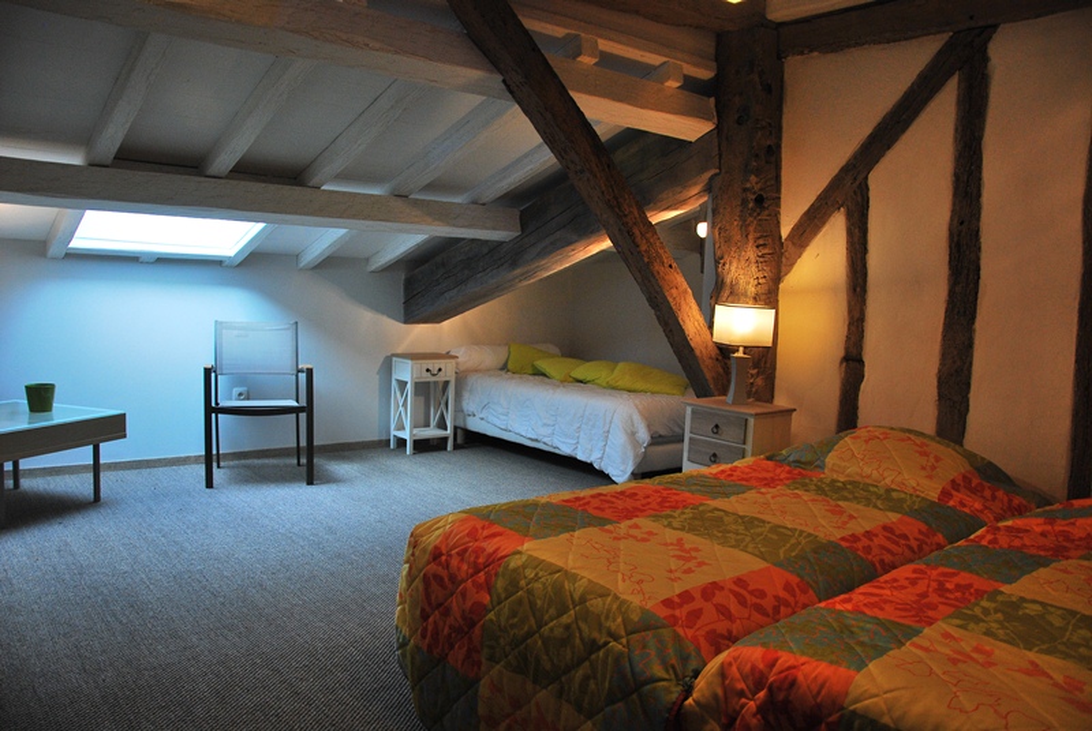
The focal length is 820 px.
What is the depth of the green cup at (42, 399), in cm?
394.3
